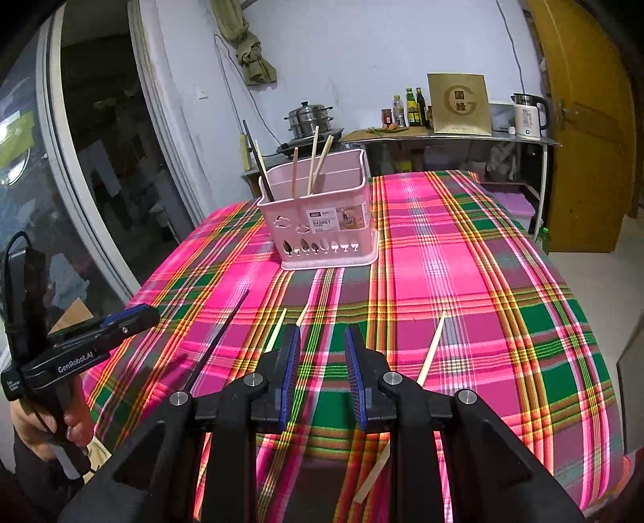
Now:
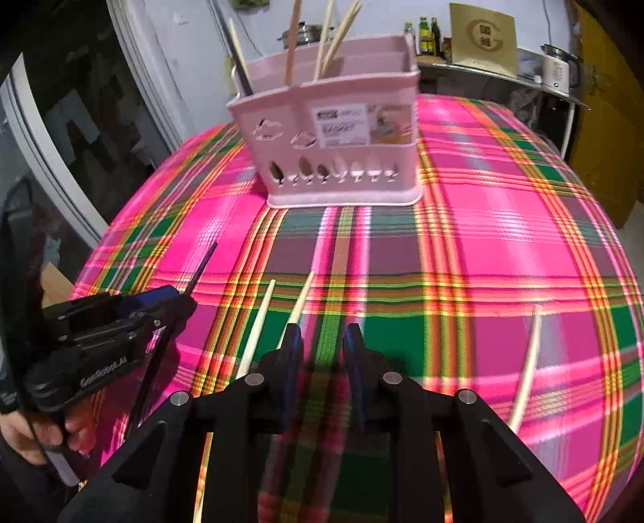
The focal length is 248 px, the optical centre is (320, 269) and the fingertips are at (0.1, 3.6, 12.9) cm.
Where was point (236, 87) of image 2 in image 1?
[262, 192]
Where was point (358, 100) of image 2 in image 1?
[331, 205]
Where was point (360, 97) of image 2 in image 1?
[332, 203]
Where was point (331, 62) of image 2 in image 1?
[317, 177]
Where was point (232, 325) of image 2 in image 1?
[260, 334]
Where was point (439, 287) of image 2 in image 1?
[378, 306]
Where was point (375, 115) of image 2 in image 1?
[341, 213]
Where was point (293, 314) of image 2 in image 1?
[296, 324]
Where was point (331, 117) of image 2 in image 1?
[317, 215]
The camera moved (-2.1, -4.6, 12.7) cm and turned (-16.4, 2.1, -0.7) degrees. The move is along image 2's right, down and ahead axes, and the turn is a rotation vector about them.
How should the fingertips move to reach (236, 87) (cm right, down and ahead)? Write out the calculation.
Match in image 1: (262, 192)
Lens distortion: too large to triangulate
Depth ≈ 16.4 cm
Right of the camera ≈ -7.3 cm
Down from the camera ≈ -16.0 cm
From the fingertips = (right, down, depth) - fingertips = (-7.3, -16.0, 16.4) - (0.1, 3.6, 12.9) = (-7.4, -19.6, 3.5) cm
Between the fingers? no
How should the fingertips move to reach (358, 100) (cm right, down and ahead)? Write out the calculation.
Match in image 1: (331, 205)
Lens distortion: too large to triangulate
Depth ≈ 13.4 cm
Right of the camera ≈ 2.5 cm
Down from the camera ≈ -11.1 cm
From the fingertips = (right, down, depth) - fingertips = (2.5, -11.1, 13.4) - (0.1, 3.6, 12.9) = (2.4, -14.7, 0.5) cm
Between the fingers? no
